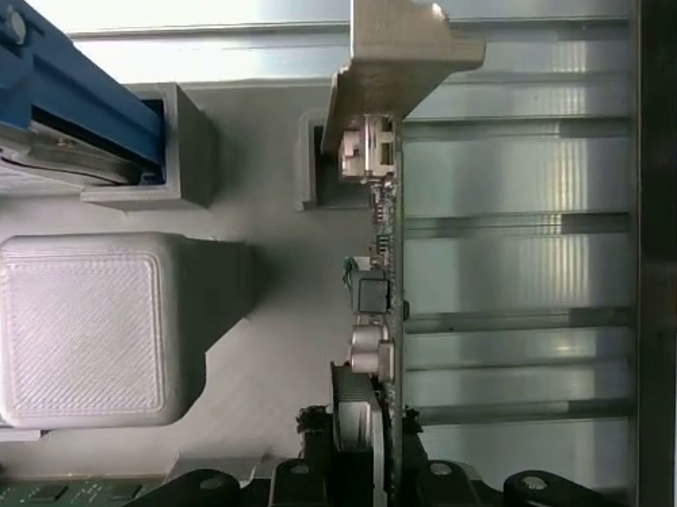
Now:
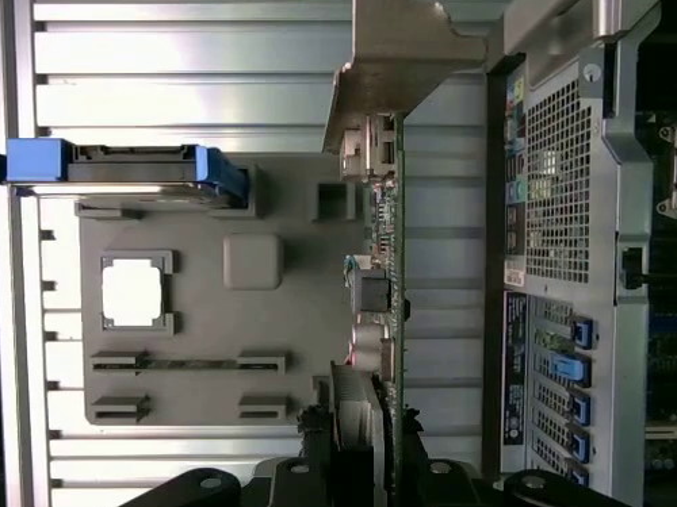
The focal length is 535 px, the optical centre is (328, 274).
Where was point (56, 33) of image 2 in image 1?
out of view
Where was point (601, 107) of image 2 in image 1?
out of view
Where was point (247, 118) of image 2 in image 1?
[174, 16]
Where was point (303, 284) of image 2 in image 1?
[291, 329]
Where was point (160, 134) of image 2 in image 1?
hidden
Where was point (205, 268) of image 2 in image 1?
hidden
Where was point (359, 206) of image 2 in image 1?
hidden
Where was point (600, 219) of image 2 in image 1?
out of view
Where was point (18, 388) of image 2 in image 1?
out of view
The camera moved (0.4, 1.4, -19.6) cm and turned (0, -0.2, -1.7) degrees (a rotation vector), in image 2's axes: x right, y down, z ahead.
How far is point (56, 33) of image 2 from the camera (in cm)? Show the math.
Match in image 1: out of view, so can't triangulate
Estimated depth ≈ 40.8 cm
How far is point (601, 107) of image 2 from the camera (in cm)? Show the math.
Match in image 1: out of view, so can't triangulate
Estimated depth ≈ 26.2 cm
